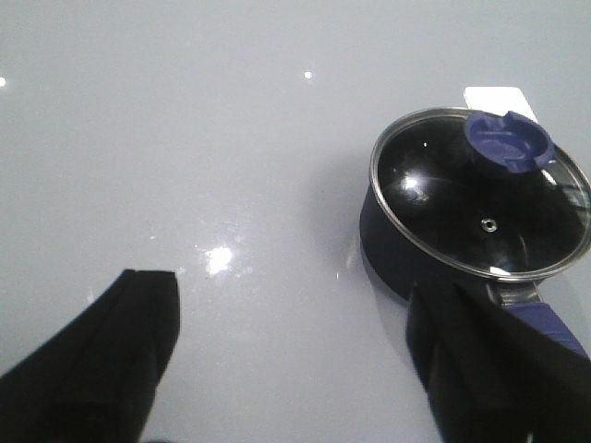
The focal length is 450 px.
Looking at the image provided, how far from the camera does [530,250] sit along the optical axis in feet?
1.045

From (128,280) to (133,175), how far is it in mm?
367

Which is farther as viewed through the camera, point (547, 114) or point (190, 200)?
point (547, 114)

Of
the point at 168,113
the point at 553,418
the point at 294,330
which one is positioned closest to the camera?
the point at 553,418

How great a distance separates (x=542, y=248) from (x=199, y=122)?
0.356 meters

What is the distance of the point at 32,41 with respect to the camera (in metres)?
0.567

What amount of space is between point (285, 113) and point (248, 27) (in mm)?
177

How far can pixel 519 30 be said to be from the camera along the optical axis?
2.175 feet

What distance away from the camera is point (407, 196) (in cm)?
34.2

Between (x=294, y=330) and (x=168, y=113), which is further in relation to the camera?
(x=168, y=113)

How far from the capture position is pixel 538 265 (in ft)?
1.032

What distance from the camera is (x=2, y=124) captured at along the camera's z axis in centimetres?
47.9

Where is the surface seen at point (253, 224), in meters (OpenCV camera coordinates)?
(-0.040, 0.022, 0.426)

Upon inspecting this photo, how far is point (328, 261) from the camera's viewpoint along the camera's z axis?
16.01 inches

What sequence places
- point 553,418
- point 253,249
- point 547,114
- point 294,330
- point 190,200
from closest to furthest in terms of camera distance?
point 553,418, point 294,330, point 253,249, point 190,200, point 547,114

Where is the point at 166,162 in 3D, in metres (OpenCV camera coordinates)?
(-0.133, -0.039, 0.464)

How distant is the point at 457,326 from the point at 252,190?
0.365 meters

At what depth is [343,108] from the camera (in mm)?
533

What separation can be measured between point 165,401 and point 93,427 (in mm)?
282

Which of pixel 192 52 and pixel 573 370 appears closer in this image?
pixel 573 370

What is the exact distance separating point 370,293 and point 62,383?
1.096 feet

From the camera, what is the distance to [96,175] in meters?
0.447

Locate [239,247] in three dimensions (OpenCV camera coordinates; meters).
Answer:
(-0.051, 0.042, 0.410)
